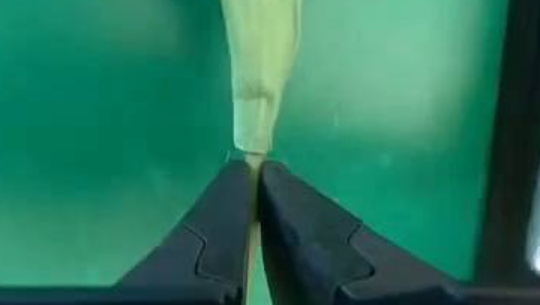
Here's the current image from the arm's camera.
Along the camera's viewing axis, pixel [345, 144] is 13.8 centimeters out.
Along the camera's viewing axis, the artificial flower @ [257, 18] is 10.5 centimeters out.
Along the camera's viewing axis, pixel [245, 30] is 10.6 centimeters out.
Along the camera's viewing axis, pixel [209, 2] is 11.2 centimeters out.
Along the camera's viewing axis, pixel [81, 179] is 11.2 centimeters out.
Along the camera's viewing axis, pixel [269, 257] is 9.6 centimeters out.
